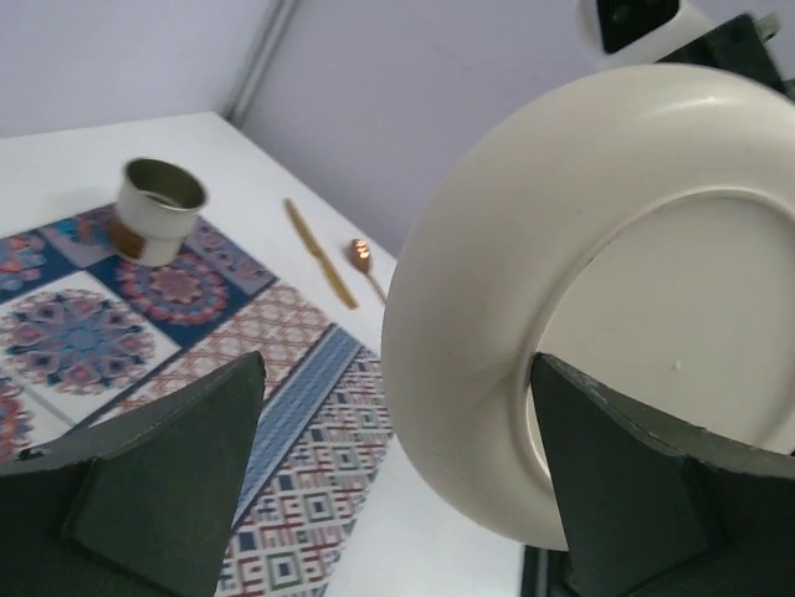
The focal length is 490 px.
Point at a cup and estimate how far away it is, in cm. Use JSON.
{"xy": [155, 220], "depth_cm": 44.9}
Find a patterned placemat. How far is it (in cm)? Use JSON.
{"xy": [103, 335], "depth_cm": 40.9}
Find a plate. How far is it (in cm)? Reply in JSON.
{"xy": [611, 235], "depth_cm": 13.2}
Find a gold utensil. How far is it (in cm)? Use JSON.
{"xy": [302, 229], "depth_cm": 70.4}
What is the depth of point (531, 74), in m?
0.694
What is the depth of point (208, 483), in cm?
10.5
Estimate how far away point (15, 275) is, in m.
0.398
